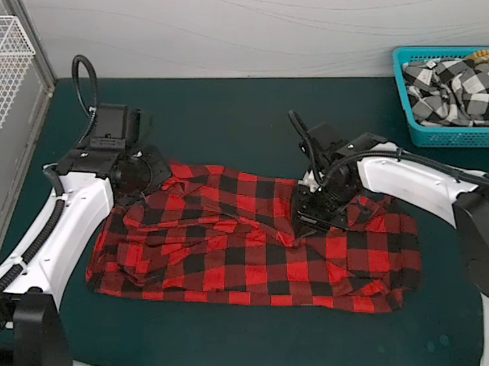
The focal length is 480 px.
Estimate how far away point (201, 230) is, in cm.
95.7
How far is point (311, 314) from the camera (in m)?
0.86
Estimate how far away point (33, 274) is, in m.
0.46
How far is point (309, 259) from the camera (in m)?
0.90
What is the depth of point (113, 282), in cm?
88.9
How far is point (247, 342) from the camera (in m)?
0.83
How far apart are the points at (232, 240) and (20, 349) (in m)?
0.55
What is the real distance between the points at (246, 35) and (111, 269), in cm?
60.1
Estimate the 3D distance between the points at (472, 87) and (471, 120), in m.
0.07
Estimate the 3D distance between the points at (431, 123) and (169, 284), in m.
0.66
